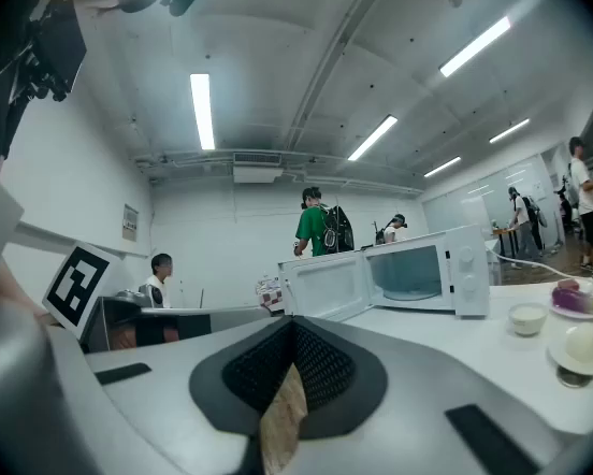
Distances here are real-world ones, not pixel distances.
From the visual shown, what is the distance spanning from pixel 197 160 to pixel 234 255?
2.021 meters

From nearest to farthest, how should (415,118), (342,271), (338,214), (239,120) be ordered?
(342,271) → (338,214) → (239,120) → (415,118)

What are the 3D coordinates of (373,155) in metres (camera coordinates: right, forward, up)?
(2.115, 3.985, 2.267)

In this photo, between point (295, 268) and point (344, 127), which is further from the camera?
point (344, 127)

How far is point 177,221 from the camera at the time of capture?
2.960 metres

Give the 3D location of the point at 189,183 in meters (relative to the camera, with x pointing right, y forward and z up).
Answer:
(-2.393, 3.167, 1.225)

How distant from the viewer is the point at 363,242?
402.2 cm

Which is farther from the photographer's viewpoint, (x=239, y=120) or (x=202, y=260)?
(x=202, y=260)

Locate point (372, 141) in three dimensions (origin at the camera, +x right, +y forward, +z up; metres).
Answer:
(1.359, 2.534, 1.728)

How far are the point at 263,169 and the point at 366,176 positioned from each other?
2.850 metres

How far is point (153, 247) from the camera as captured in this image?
2.694m

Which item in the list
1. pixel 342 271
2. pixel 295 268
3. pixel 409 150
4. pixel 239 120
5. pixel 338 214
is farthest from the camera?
pixel 409 150

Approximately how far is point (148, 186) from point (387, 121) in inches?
180.83

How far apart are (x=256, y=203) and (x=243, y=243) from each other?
938mm

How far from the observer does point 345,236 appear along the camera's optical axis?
147.7 centimetres

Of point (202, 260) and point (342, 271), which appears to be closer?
point (342, 271)

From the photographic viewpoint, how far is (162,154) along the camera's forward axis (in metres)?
2.310

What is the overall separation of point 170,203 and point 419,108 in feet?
18.624

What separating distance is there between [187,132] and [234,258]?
249.4 centimetres

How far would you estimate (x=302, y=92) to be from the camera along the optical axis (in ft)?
6.675

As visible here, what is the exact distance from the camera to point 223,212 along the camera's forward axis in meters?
3.295

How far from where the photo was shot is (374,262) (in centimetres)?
67.8

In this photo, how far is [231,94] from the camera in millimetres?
1846
